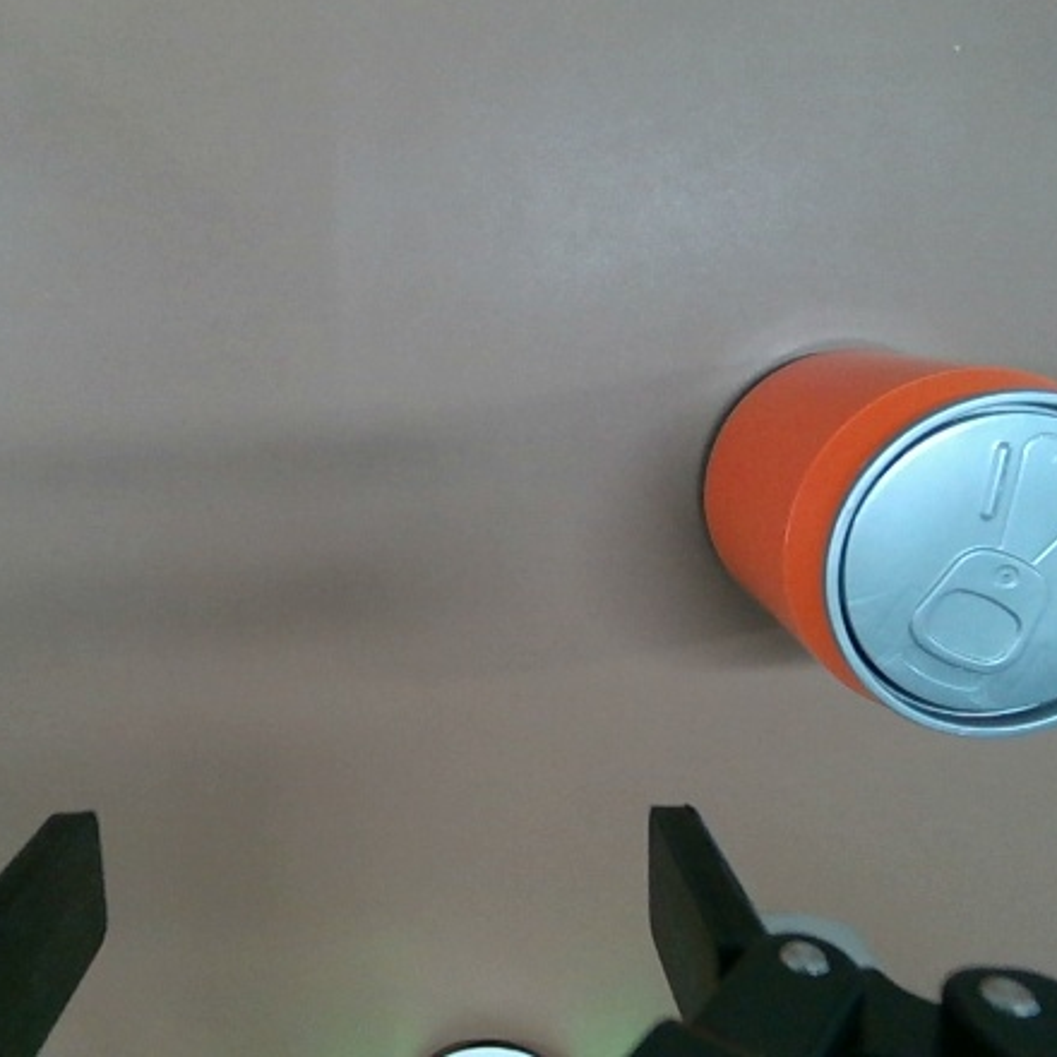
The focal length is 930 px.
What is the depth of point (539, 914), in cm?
69.7
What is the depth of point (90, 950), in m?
0.17
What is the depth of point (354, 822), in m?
0.69
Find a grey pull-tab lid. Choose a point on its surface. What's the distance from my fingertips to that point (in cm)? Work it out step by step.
Where the fingertips would meet: at (377, 822), depth ≈ 16.4 cm
Grey pull-tab lid: at (1012, 546), depth ≈ 42.5 cm
Forward = object depth - fingertip depth = 42.5 - 16.4 = 26.1 cm
Right of the fingertips ≈ 27.5 cm
Down from the fingertips ≈ -3.1 cm
Distance = sqrt(forward^2 + right^2 + down^2) = sqrt(26.1^2 + 27.5^2 + (-3.1)^2) = 38.0 cm
